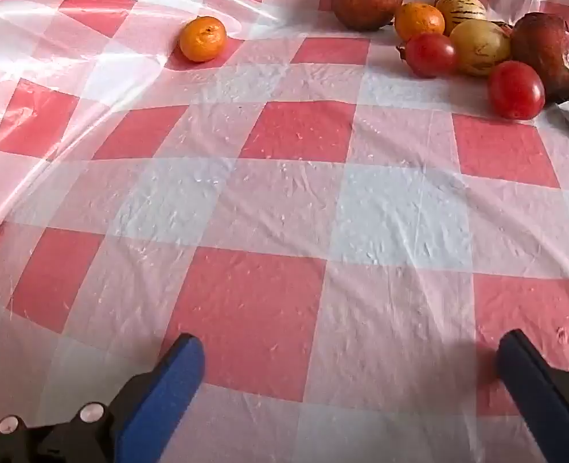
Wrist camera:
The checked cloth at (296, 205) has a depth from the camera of 16cm.
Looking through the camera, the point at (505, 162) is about 15cm away.
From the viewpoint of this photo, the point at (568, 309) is 10cm away.
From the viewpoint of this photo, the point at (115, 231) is 17cm away.
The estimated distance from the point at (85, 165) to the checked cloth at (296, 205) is 16cm.
